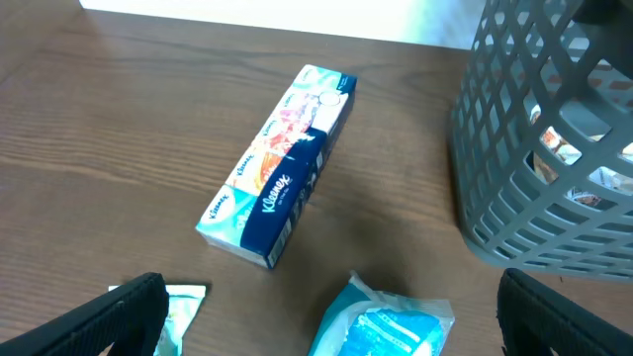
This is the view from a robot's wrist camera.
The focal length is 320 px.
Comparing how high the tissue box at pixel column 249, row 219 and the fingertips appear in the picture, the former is higher.
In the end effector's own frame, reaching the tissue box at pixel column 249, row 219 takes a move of 0.064 m left, 0.095 m down and 0.184 m forward.
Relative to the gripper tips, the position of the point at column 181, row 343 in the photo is lower.
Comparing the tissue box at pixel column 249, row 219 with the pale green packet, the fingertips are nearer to the pale green packet.
